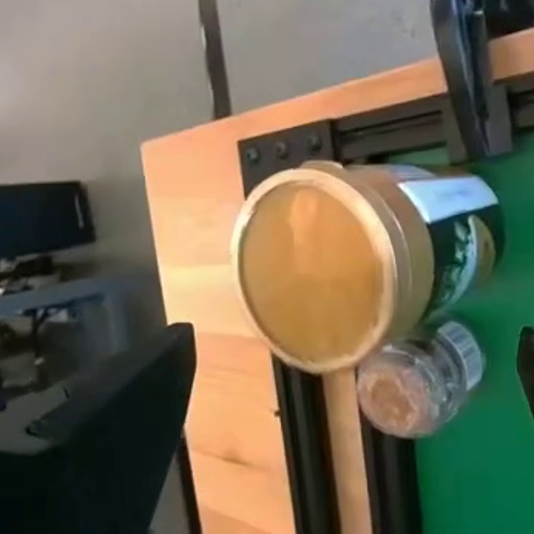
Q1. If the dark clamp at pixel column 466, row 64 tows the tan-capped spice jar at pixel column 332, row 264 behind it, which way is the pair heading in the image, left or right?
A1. Right.

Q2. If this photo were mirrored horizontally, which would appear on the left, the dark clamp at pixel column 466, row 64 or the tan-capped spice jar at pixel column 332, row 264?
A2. The dark clamp.

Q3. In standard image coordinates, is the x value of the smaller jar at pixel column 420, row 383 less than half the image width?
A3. No.

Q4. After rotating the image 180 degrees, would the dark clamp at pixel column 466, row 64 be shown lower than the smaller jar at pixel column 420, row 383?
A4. Yes.

